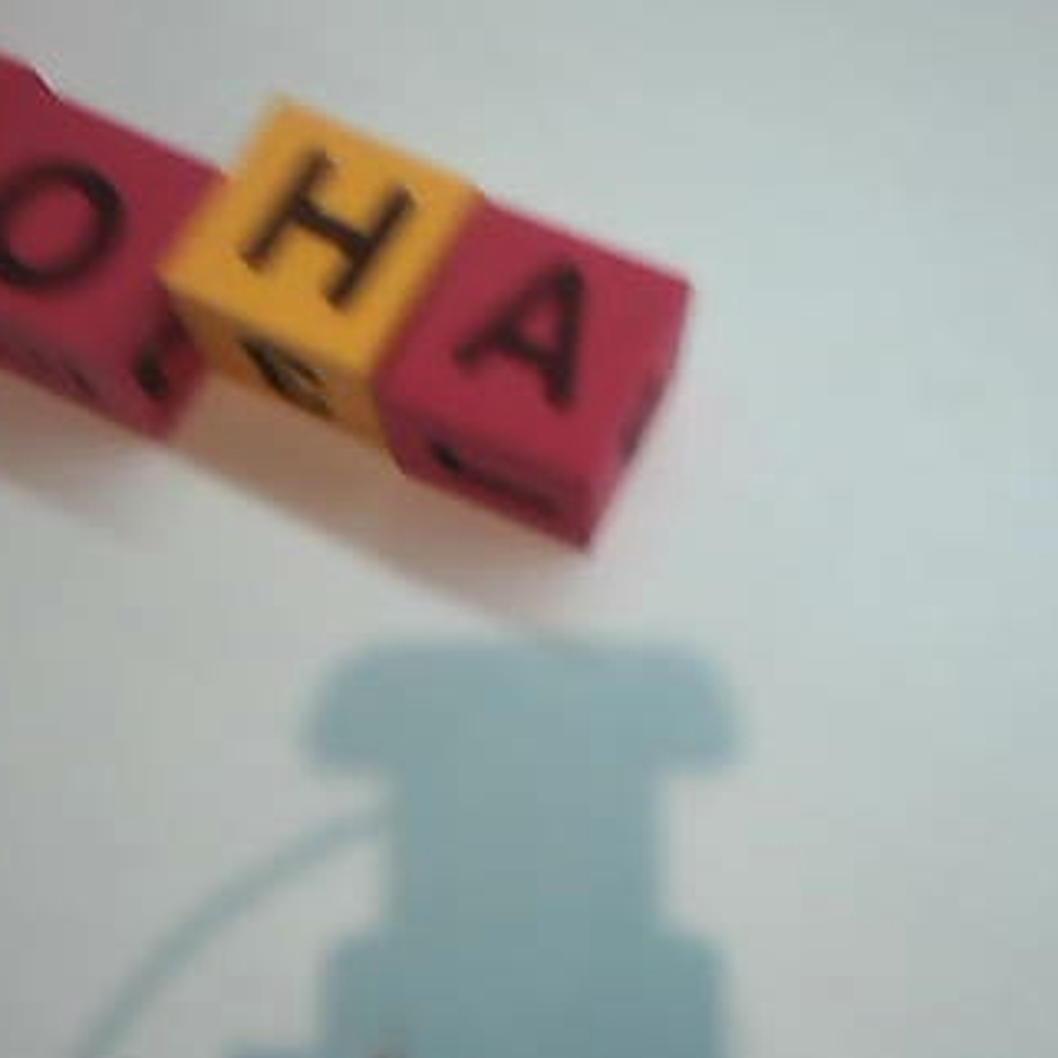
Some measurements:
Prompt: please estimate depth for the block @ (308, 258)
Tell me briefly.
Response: Estimated at 31.6 centimeters.

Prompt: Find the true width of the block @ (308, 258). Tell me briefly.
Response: 5.0 centimeters or so.

